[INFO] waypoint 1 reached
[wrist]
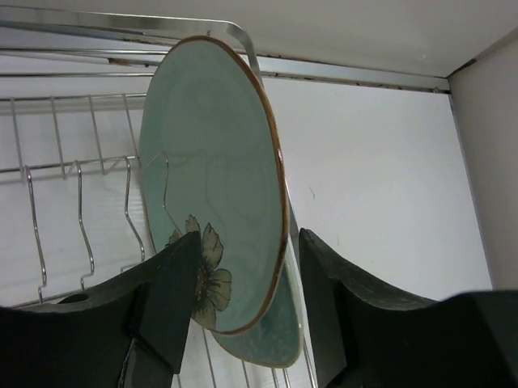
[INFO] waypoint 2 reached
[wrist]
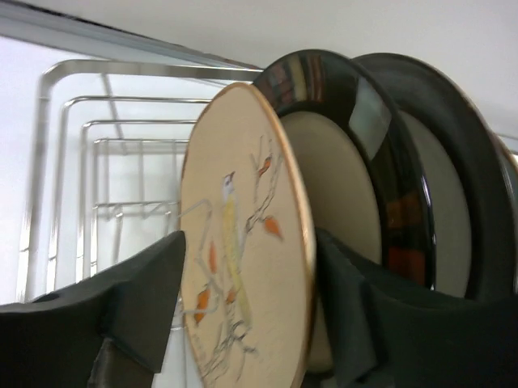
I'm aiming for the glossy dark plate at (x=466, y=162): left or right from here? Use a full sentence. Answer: The glossy dark plate at (x=466, y=162) lies to the gripper's right.
